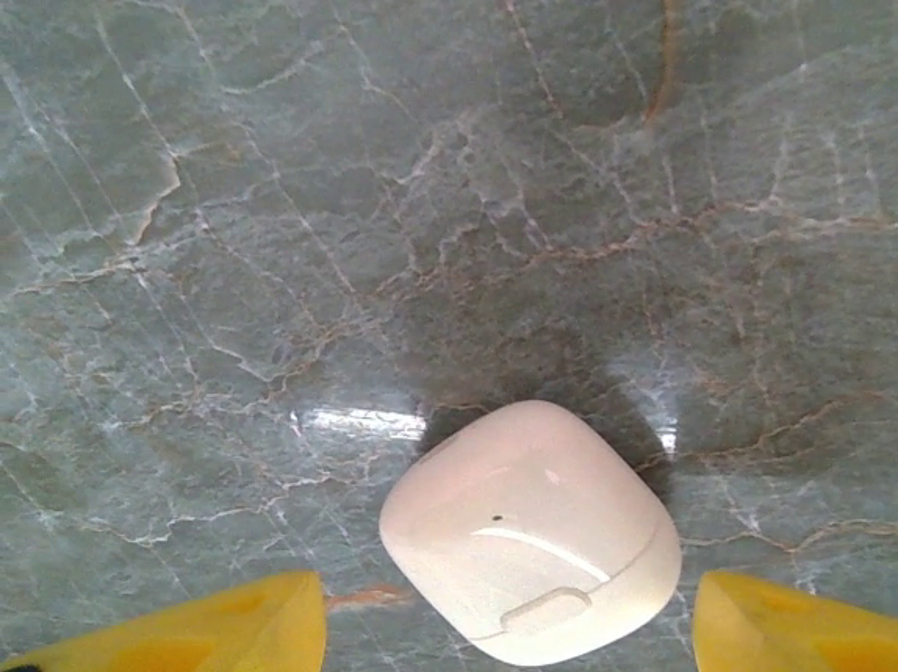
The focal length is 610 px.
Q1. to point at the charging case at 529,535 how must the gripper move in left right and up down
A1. 0.003 meters to the right, 0.009 meters up

